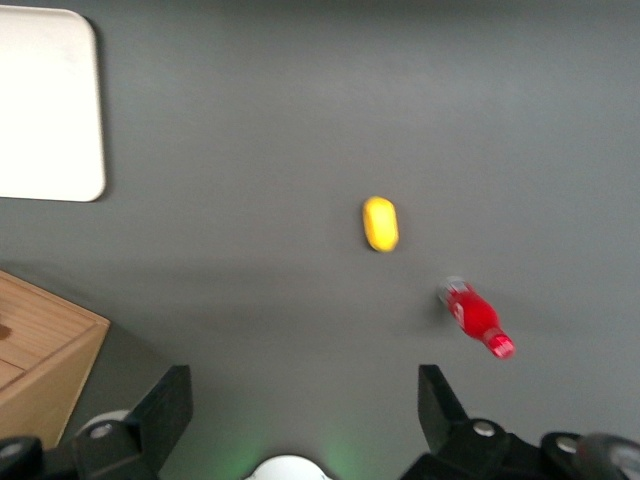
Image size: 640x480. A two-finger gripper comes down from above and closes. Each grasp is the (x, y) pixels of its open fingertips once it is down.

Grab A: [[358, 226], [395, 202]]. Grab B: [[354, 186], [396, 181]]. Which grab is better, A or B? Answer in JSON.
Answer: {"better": "A", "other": "misses"}

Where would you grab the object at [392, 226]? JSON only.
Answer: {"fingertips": [[358, 225], [400, 220]]}

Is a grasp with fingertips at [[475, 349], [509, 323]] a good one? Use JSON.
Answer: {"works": true}

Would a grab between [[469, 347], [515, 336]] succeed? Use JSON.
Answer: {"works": true}

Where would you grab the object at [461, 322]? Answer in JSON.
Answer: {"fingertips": [[468, 339], [512, 324]]}

